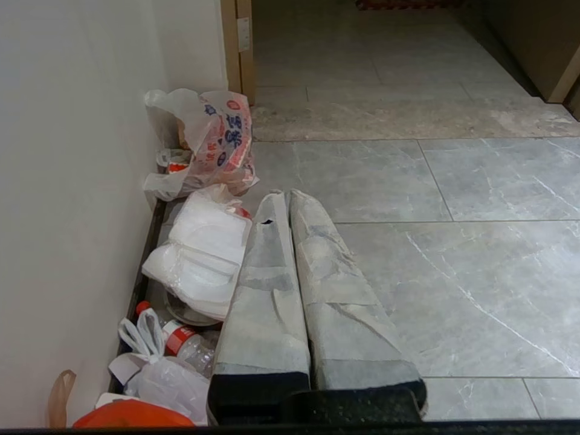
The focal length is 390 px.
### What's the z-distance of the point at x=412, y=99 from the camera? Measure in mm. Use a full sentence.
Seen from the camera, the point at x=412, y=99 lies at a depth of 1498 mm.

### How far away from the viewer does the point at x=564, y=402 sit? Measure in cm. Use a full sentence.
From the viewpoint of this photo, the point at x=564, y=402 is 76.0 cm away.

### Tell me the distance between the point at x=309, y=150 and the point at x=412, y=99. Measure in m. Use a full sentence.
The estimated distance from the point at x=412, y=99 to the point at x=309, y=150 is 0.501 m.

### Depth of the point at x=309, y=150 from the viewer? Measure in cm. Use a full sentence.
Seen from the camera, the point at x=309, y=150 lies at a depth of 127.1 cm.

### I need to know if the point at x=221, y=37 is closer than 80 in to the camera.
yes

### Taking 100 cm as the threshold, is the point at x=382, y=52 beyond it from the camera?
yes

